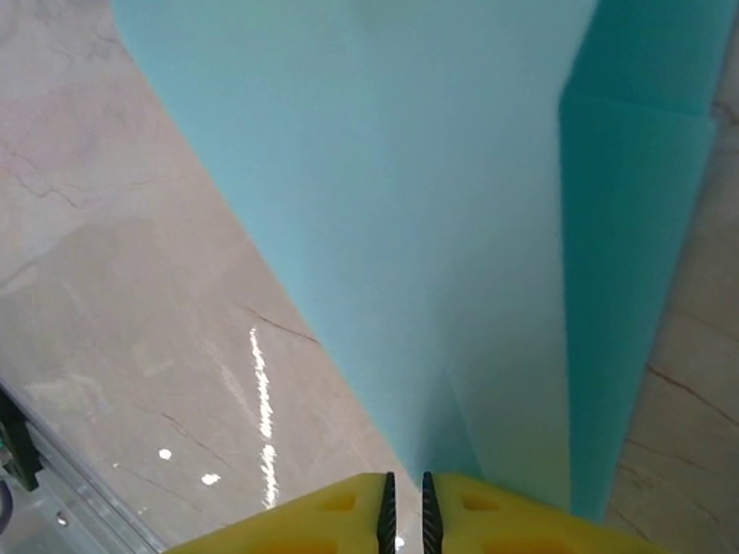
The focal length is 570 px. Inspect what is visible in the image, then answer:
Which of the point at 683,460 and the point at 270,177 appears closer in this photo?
the point at 683,460

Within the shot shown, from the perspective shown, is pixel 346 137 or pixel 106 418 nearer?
pixel 346 137

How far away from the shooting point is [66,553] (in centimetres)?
41.9

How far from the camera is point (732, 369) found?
2.33 inches

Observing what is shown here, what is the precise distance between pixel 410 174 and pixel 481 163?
0.011m

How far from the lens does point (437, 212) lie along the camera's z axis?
0.250 feet

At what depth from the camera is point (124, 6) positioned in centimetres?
10.3

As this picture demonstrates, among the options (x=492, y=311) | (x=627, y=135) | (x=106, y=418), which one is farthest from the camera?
(x=106, y=418)

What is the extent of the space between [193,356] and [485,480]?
0.083 m

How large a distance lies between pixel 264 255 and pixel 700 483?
0.078 meters

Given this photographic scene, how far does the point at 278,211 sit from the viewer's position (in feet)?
0.324

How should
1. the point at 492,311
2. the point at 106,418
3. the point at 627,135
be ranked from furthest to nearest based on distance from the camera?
the point at 106,418, the point at 492,311, the point at 627,135

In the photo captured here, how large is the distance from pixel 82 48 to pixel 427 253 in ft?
0.285

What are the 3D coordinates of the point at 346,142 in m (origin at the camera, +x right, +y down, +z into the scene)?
(-0.003, -0.019, 0.082)

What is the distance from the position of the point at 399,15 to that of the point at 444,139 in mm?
15

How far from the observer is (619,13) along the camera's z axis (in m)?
0.053

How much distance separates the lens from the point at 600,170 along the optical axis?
0.196ft

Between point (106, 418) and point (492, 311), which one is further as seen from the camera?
point (106, 418)

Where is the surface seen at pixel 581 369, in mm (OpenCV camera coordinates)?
(27, 12, 71)

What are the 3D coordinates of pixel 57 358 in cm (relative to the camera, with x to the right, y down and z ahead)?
(-12.0, 3.2, 22.4)

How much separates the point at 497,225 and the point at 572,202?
0.035 ft

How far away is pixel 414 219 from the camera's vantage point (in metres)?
0.080

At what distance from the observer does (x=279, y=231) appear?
10.1cm
